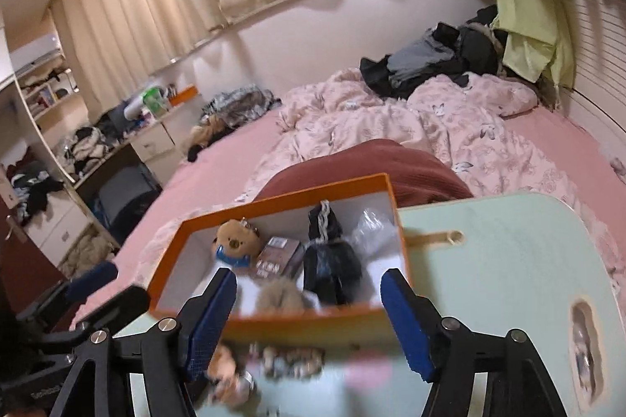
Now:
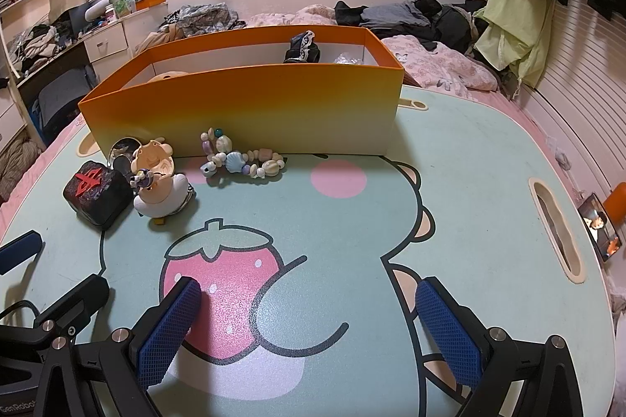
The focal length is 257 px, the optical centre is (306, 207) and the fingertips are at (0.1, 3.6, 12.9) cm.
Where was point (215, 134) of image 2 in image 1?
[260, 346]
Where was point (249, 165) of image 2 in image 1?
[293, 368]
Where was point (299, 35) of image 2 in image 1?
[316, 210]
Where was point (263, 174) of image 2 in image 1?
[305, 374]
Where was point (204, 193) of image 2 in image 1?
[262, 385]
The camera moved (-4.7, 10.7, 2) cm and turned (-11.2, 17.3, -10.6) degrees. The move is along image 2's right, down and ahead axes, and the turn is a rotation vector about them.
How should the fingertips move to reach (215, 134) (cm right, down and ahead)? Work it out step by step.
In image 1: (260, 346)
Lens distortion: too large to triangulate
Depth by eye ≈ 15.0 cm
Right of the camera ≈ -5.7 cm
Down from the camera ≈ -4.6 cm
From the fingertips = (right, down, depth) - fingertips = (-5.7, -4.6, 15.0) - (0.1, 3.6, 12.9) = (-5.8, -8.2, 2.1) cm
Is that point where the fingertips would close? no
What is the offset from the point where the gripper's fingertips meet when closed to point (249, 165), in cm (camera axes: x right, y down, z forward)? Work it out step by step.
In image 1: (293, 368)
Lens distortion: too large to triangulate
Depth by eye ≈ 16.3 cm
Right of the camera = (x - centre x) × depth / focal length = (249 - 306) × 16.3 / 257 = -3.6 cm
Down from the camera = (y - centre y) × depth / focal length = (165 - 207) × 16.3 / 257 = -2.7 cm
From the fingertips = (right, down, depth) - fingertips = (-3.6, -2.7, 16.3) - (0.1, 3.6, 12.9) = (-3.7, -6.3, 3.4) cm
Is that point where the fingertips would close? no
